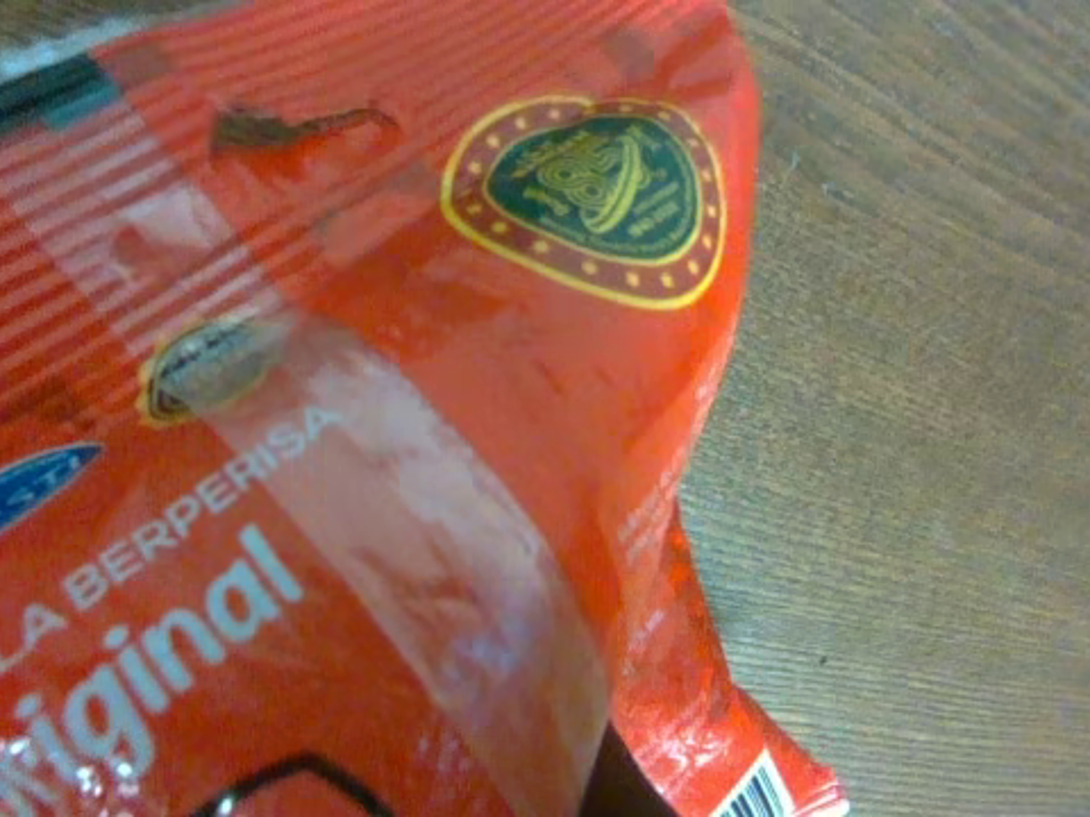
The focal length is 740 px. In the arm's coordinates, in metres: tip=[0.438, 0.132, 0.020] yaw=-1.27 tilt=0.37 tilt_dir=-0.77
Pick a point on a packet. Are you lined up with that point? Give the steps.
Packet: pixel (126, 364)
Going straight down, the gripper lands at: (412, 581)
Offset right in the picture ≈ -0.038 m
Offset up in the picture ≈ 0.039 m
Picture right, in the arm's axes = (cos(yaw), sin(yaw)) = (cos(-1.27), sin(-1.27)) = (0.296, -0.955)
Picture up, in the arm's axes = (-sin(yaw), cos(yaw)) = (0.955, 0.296)
Move = offset right × picture right + offset up × picture up = -0.038 × (0.296, -0.955) + 0.039 × (0.955, 0.296) = (0.026, 0.048) m
Goal = tip + move = (0.438, 0.132) + (0.026, 0.048) = (0.464, 0.180) m
Length of the move = √(0.026² + 0.048²) = 0.055 m
Lined up (within 0.02 m)? 0.055 ≥ 0.02, so no
